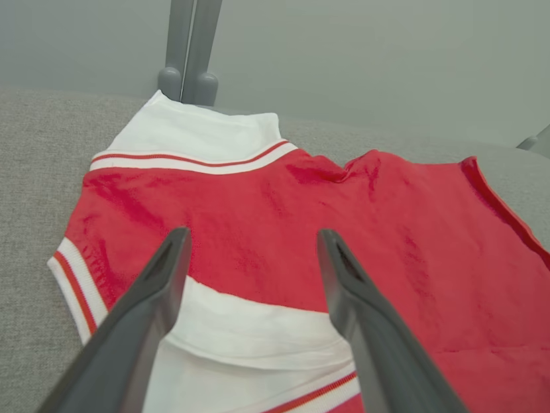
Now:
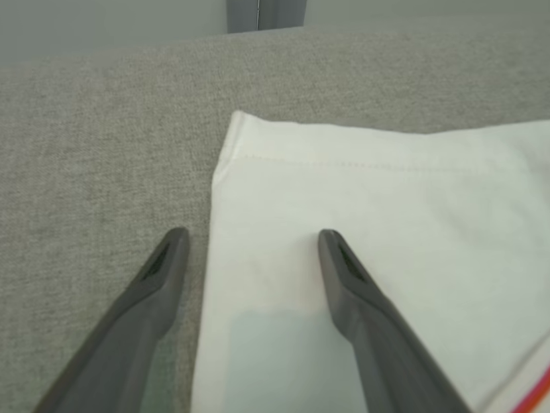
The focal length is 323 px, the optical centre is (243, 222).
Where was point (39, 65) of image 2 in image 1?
[24, 89]
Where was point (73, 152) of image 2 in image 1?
[42, 131]
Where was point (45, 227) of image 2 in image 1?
[23, 158]
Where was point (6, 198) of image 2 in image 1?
[2, 144]
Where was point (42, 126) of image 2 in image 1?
[24, 118]
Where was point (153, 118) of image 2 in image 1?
[88, 124]
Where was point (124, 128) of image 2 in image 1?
[71, 126]
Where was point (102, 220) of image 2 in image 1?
[54, 160]
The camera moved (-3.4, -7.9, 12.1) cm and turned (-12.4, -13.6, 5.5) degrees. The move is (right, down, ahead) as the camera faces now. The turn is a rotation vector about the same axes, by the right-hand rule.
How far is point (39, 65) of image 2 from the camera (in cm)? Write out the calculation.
Same point in image 1: (24, 89)
Lens distortion: too large to triangulate
Depth ~ 14.7 cm
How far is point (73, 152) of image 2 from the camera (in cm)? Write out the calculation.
Same point in image 1: (42, 131)
Lens distortion: small
With the camera's turn undone = (42, 131) rotated by (12.4, 13.6, -5.5) degrees = (115, 81)
Disparity in y = 81 - 152 = -71 px
Pixels from centre = 81 - 222 = -141 px
Depth = (focal length * move down - pixels from centre * move ahead) / disparity = (323 * (-7.9) - (-141) * 12.1) / (-71) = (-2551.7 - (-1706.1)) / (-71) = -845.6 / (-71) = 11.9 cm
